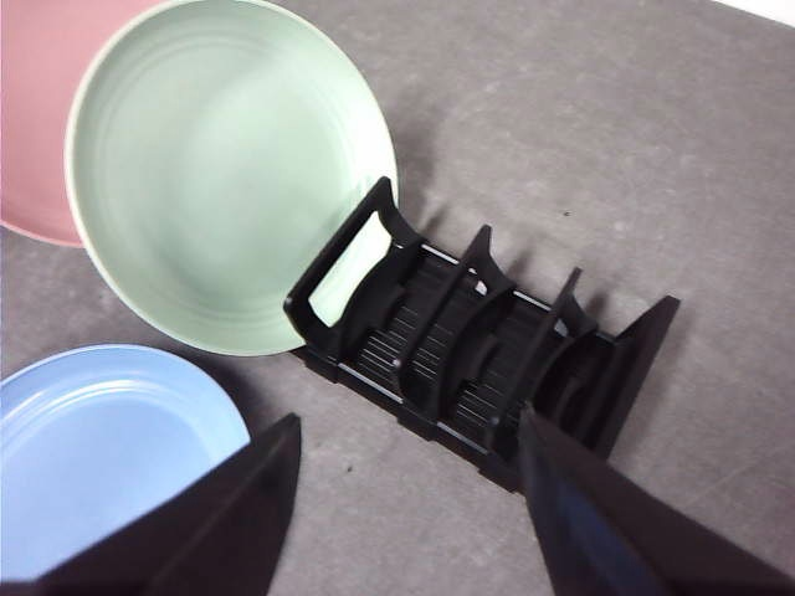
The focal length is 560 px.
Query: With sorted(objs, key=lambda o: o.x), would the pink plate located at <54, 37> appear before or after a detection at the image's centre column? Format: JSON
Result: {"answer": "before"}
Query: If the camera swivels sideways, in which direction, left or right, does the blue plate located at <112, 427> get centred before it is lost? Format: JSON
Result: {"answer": "left"}
